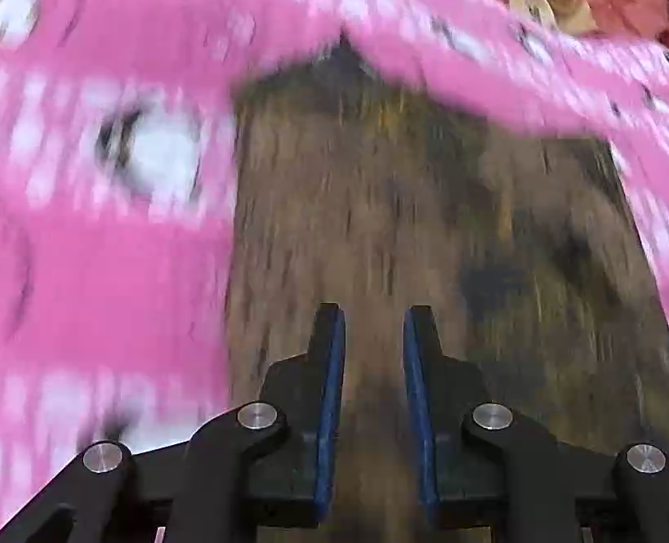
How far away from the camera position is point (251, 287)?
0.177 m

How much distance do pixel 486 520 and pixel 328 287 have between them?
0.118 m

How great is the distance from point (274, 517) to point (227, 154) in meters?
0.177

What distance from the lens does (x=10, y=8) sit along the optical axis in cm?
18.2

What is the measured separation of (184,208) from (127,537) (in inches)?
6.13

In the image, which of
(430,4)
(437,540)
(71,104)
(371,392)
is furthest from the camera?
(430,4)

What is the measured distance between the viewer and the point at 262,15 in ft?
0.768

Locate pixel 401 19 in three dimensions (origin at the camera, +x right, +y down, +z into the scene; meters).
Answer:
(0.040, -0.155, 0.280)

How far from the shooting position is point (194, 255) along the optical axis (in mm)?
202

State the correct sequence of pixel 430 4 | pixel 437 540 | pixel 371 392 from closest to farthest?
pixel 437 540 → pixel 371 392 → pixel 430 4

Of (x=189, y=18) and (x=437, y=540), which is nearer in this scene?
(x=437, y=540)

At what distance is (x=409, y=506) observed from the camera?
0.487 feet

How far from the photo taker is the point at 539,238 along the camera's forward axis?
8.81 inches

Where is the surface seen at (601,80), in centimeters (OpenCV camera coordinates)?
(26.0, -18.1, 41.3)

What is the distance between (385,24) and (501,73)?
8.8 centimetres

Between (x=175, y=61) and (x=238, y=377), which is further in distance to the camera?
(x=175, y=61)

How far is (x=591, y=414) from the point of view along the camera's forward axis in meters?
0.177

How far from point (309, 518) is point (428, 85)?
0.234 meters

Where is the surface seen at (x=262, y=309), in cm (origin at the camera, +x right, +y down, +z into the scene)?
(-2.5, 1.4, 17.3)

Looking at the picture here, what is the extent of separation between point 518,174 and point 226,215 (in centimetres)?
14.9

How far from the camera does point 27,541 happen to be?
6.2 centimetres

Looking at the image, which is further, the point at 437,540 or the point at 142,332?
the point at 142,332

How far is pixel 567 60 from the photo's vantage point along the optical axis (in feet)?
1.327
